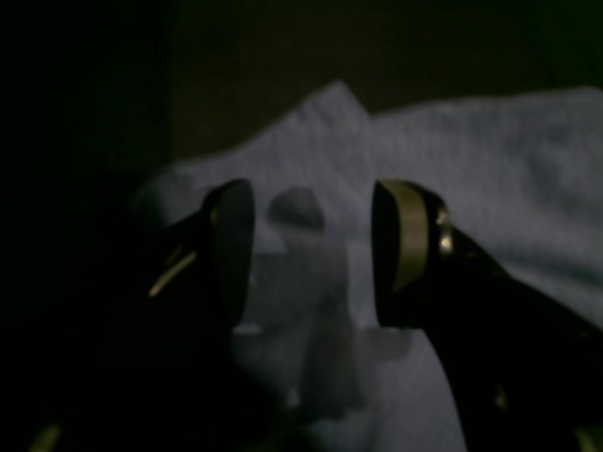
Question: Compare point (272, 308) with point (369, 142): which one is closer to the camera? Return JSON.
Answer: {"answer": "point (272, 308)"}

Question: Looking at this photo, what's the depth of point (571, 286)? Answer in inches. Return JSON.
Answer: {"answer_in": 6.7}

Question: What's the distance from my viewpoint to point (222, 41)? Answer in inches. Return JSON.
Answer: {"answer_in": 8.1}

